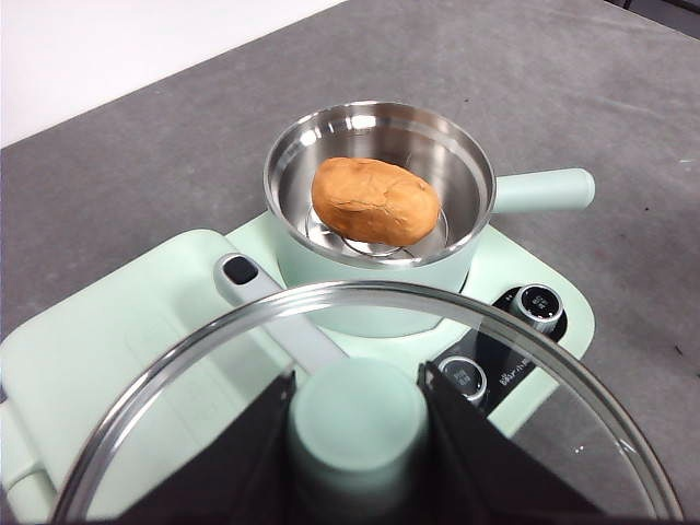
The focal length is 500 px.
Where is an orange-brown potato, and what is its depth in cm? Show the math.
Pixel: (374, 199)
Endpoints: (312, 187), (438, 216)
Size in pixels = √((438 - 312)² + (216 - 187)²) = 129 px
True size ≈ 8.9 cm
Distance from the camera = focal length · true size / size in pixels = 500 · 8.9 / 129 = 34.5 cm
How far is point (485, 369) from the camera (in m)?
0.34
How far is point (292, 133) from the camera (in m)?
0.36
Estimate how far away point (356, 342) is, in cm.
35.5
